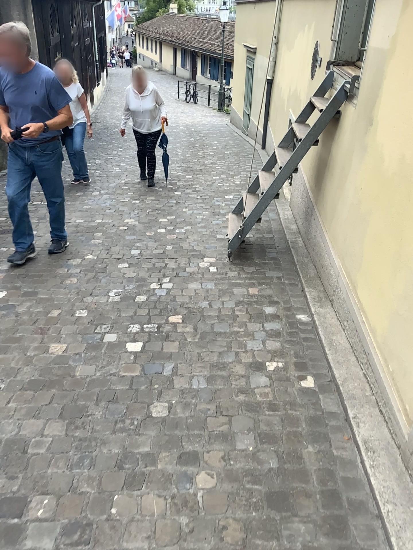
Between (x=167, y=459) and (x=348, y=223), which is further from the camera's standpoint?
(x=348, y=223)

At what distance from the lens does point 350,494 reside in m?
1.65

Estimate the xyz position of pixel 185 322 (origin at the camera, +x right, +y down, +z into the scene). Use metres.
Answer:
(-0.13, 0.33, 2.83)

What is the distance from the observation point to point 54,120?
132 inches

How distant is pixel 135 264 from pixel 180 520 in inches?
92.6

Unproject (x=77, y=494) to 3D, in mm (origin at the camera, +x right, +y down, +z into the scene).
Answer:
(-457, 804, 1640)

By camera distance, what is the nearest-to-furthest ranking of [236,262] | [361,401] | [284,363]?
[361,401], [284,363], [236,262]

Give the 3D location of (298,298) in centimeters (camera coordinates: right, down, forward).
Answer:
(64, 20, 313)

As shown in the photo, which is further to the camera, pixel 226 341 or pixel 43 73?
pixel 43 73

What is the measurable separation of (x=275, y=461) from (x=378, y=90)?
186 cm

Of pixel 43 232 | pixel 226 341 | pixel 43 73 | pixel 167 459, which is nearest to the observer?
pixel 167 459

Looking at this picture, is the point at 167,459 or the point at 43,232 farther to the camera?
the point at 43,232

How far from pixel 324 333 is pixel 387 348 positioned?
65cm

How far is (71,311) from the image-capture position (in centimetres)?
293

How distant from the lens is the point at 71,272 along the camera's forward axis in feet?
11.5

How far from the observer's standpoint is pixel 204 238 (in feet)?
14.1

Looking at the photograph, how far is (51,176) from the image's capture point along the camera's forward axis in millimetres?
3600

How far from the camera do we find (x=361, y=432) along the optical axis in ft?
6.22

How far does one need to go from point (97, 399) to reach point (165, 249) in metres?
2.04

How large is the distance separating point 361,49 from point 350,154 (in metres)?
0.62

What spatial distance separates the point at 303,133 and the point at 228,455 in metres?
2.39

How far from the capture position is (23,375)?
7.52 ft

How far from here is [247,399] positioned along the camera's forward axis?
2.14m
